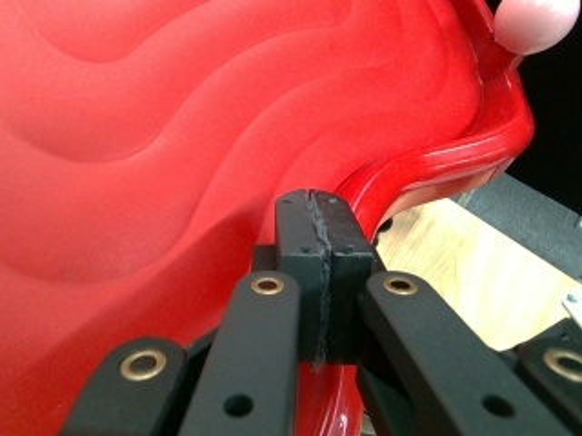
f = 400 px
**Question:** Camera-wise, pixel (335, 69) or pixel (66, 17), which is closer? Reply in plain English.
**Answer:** Out of pixel (335, 69) and pixel (66, 17), closest to the camera is pixel (66, 17).

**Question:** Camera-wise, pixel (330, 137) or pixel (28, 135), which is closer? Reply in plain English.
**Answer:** Out of pixel (330, 137) and pixel (28, 135), closest to the camera is pixel (28, 135).

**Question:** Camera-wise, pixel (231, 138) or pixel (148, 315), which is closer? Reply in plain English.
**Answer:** Out of pixel (231, 138) and pixel (148, 315), closest to the camera is pixel (148, 315).

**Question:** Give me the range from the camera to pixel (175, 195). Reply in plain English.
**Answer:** The distance from the camera to pixel (175, 195) is 13.8 centimeters.

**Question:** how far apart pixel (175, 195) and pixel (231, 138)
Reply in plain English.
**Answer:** The segment joining pixel (175, 195) and pixel (231, 138) has a length of 3.1 centimeters.

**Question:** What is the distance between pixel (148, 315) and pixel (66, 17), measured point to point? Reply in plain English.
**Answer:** Pixel (148, 315) and pixel (66, 17) sit about 10.1 centimeters from each other.

